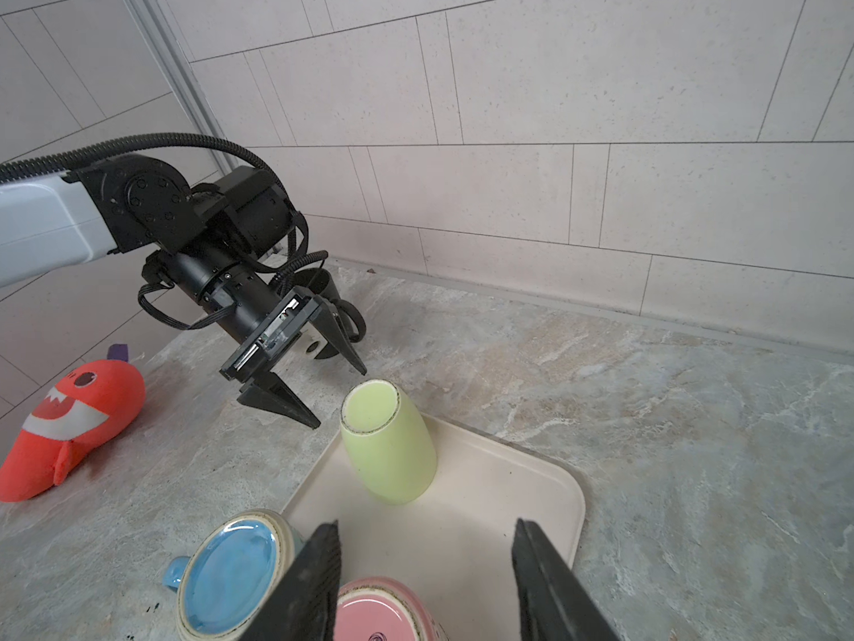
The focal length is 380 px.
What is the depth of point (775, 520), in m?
0.317
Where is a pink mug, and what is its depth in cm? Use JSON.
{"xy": [382, 611], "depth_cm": 23.1}
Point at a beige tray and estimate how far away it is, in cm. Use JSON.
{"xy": [435, 542], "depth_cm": 36.1}
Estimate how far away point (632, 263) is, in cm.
47.9
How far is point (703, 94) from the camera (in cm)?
34.7
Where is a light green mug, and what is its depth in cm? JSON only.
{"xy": [385, 435], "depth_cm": 33.7}
